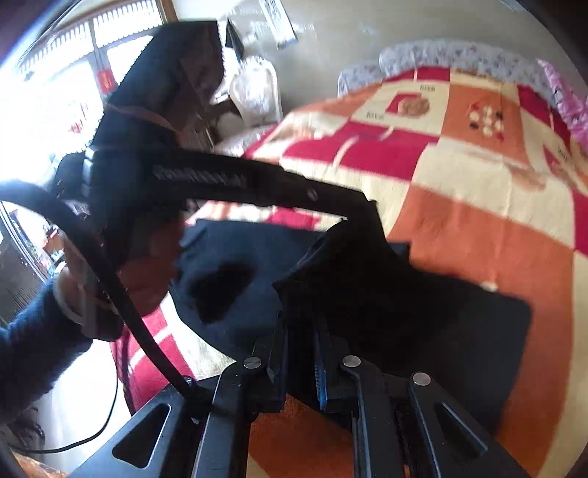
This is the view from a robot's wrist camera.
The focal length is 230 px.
What distance separates the surface at x=466, y=120 from the camera, in cm? Answer in JSON.
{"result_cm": 38.8}
What's farther from the viewpoint: the surface at x=194, y=404 or the surface at x=170, y=310? Answer in JSON.
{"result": "surface at x=170, y=310"}
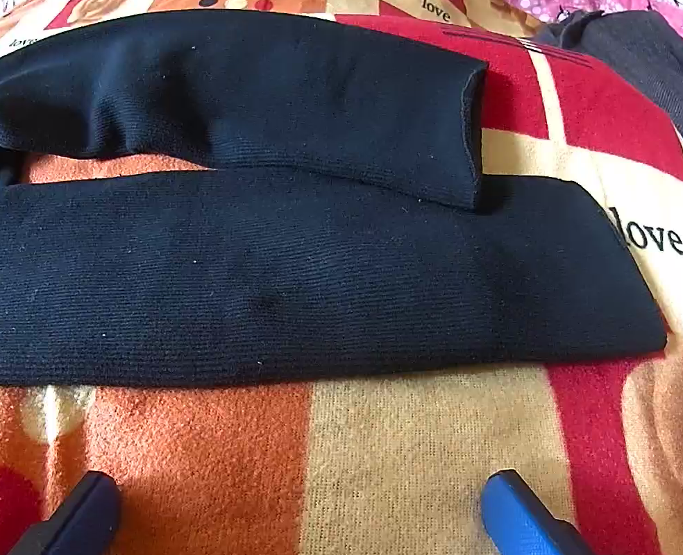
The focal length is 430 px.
What distance separates the surface at x=373, y=220 from the camera, in cm? Answer in JSON.
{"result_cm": 17.3}
What's farther from the viewpoint: the surface at x=377, y=509 or the surface at x=636, y=157? Answer in JSON.
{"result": "surface at x=636, y=157"}
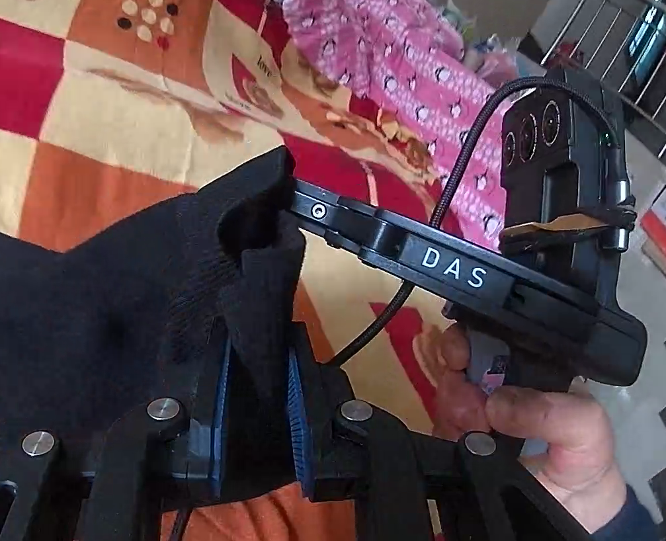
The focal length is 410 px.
What distance separates the surface at x=26, y=70 from the camera, in cm? Answer in JSON.
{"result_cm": 24.4}
What's farther from the viewpoint: the surface at x=402, y=171 or the surface at x=436, y=446? Answer in JSON.
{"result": "surface at x=402, y=171"}
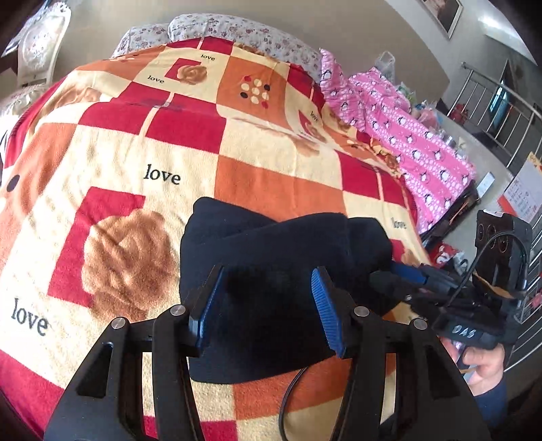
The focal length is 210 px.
What distance separates the surface at x=262, y=44 from the camera, in cm? Answer in JSON.
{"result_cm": 69.6}
What's farther from the viewpoint: the surface at x=291, y=117 or the surface at x=395, y=90? Answer in JSON.
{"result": "surface at x=395, y=90"}
